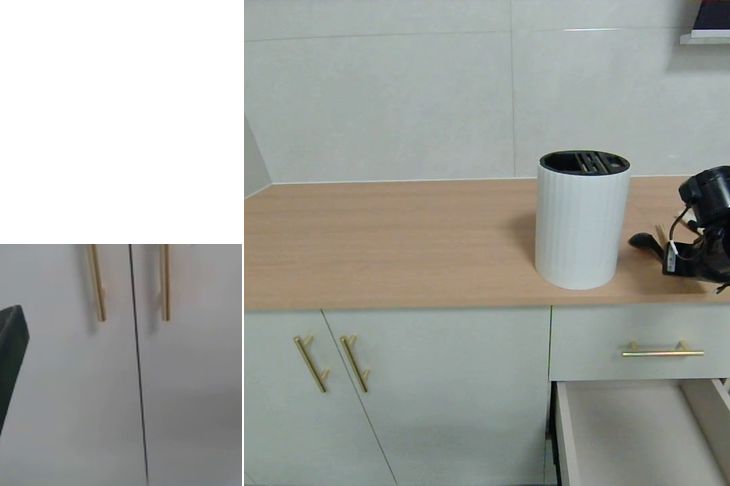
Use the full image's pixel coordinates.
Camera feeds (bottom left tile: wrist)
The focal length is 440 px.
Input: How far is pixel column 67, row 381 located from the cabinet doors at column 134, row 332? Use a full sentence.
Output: The 3D distance between pixel column 67, row 381 and the cabinet doors at column 134, row 332 comes to 13.8 centimeters.
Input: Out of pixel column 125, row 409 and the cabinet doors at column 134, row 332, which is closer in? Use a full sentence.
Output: For pixel column 125, row 409 versus the cabinet doors at column 134, row 332, closer to the camera is the cabinet doors at column 134, row 332.
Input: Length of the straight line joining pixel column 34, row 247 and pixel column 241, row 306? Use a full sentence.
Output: The Euclidean distance from pixel column 34, row 247 to pixel column 241, row 306 measures 26.0 centimeters.
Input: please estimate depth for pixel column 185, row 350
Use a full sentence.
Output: The estimated depth of pixel column 185, row 350 from the camera is 59.9 centimeters.
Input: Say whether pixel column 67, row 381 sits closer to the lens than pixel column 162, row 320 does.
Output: no
